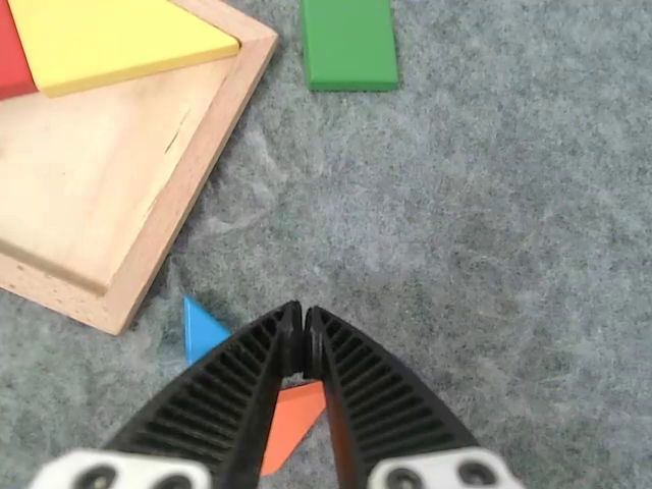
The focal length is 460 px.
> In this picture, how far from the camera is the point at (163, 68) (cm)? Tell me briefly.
16.7 centimetres from the camera.
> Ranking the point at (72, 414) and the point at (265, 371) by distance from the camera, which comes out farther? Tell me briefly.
I'd go with the point at (72, 414).
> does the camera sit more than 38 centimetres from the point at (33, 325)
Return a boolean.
False
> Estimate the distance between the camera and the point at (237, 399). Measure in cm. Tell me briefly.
I'd estimate 9.5 centimetres.
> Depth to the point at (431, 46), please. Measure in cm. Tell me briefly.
Approximately 19.6 centimetres.
